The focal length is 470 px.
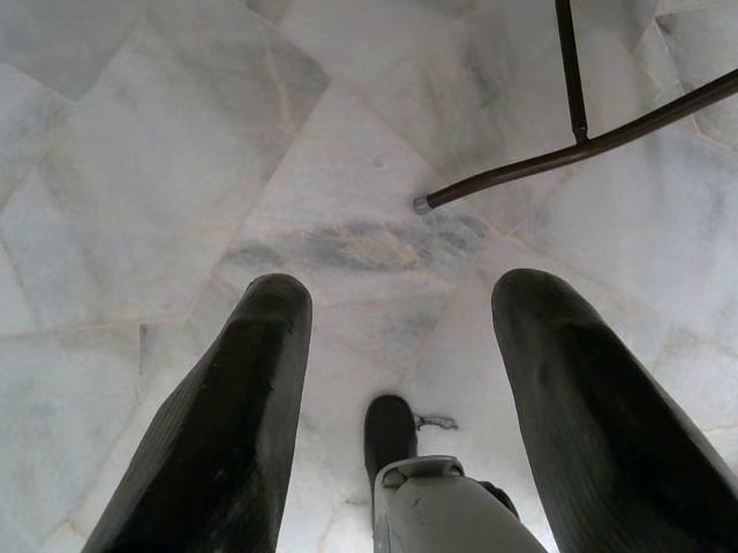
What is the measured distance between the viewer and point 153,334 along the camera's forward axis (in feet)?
2.082

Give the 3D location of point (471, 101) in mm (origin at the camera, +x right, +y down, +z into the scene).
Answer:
(146, -260, 690)

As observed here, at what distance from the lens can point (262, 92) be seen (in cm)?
68.5

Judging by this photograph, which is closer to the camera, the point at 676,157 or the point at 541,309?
the point at 541,309

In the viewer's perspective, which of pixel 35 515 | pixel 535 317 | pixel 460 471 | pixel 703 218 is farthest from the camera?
pixel 703 218

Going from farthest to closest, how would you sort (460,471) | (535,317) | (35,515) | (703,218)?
1. (703,218)
2. (35,515)
3. (460,471)
4. (535,317)

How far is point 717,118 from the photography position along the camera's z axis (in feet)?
2.271

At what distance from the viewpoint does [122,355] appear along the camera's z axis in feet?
2.065

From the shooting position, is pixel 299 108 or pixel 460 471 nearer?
pixel 460 471

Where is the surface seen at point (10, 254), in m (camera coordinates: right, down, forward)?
(-0.509, -0.032, 0.652)

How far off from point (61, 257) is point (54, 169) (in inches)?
5.26

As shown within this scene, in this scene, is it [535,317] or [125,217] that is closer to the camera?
[535,317]

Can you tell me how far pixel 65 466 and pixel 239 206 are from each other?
410 mm

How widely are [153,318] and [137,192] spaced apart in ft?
0.603

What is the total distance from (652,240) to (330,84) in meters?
0.518

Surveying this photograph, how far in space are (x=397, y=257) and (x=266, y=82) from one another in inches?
12.82

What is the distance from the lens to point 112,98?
689 millimetres

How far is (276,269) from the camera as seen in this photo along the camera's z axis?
0.648 metres

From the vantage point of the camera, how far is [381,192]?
0.667 meters

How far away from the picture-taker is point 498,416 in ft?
2.026

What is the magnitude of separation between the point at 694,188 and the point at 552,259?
0.243 meters

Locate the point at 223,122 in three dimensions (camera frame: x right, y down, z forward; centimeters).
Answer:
(-21.8, -22.6, 67.9)

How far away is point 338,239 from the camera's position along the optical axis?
0.656m
